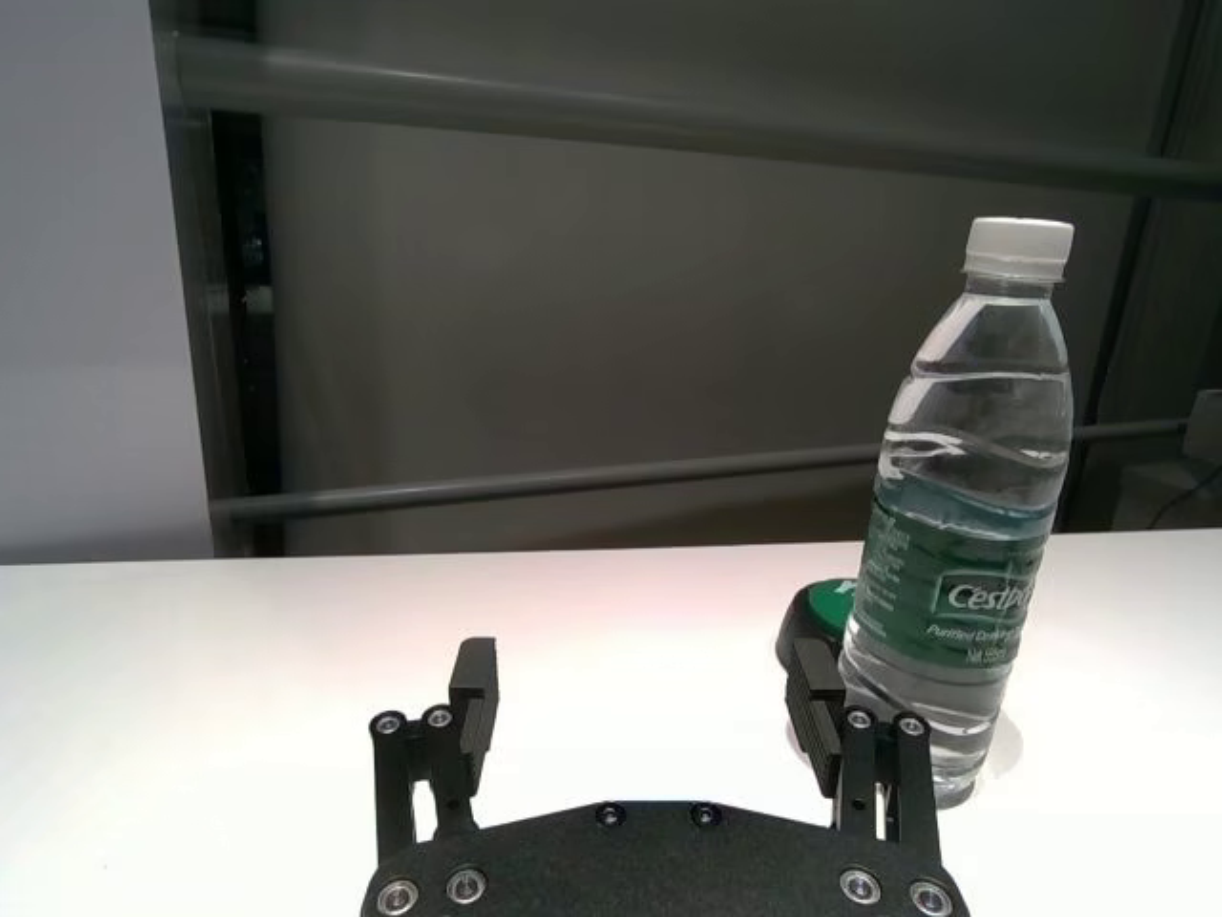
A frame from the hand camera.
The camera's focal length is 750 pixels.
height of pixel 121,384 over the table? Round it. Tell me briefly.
It's 11 centimetres up.
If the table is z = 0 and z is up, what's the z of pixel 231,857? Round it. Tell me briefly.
It's 0 centimetres up.
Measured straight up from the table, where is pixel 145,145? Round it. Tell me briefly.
It's 25 centimetres up.
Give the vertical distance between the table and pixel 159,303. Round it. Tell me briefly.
Its height is 16 centimetres.
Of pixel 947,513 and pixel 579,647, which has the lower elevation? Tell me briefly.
Pixel 579,647 is lower.
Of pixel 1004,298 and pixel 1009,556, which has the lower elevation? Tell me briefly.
Pixel 1009,556 is lower.
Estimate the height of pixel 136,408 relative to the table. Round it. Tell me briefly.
Its height is 9 centimetres.
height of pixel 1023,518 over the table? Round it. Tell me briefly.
Its height is 13 centimetres.
